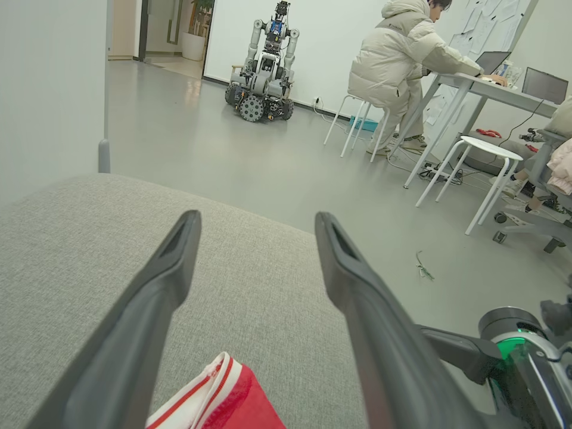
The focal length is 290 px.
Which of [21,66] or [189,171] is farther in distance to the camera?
[189,171]

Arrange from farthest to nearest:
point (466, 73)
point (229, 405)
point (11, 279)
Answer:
point (466, 73) → point (11, 279) → point (229, 405)

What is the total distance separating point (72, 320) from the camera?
21.8 cm

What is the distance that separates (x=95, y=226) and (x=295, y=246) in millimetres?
269

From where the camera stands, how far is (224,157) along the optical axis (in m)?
1.788

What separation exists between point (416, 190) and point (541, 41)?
1904 mm

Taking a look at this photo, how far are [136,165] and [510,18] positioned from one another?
325.9cm

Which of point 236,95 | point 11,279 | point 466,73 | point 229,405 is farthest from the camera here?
point 236,95

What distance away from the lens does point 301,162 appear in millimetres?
2037

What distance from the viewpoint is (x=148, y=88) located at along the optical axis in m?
2.617

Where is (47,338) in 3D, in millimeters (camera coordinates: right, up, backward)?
(-181, -96, -200)

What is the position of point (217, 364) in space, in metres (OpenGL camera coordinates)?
(-0.049, -0.108, -0.207)

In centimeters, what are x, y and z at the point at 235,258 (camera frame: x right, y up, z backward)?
(-6.3, -5.4, -35.9)

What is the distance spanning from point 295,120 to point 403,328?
3.111m

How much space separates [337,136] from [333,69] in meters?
0.916

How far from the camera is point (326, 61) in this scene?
126.28 inches

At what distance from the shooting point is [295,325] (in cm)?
30.5

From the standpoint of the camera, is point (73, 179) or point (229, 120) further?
point (229, 120)

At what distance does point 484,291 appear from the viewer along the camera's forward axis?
1.323m

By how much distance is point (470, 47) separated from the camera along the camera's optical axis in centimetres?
290.5

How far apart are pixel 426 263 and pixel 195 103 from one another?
2.285 meters

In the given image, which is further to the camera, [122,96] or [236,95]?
[236,95]

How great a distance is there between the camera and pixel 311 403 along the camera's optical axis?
0.791 feet
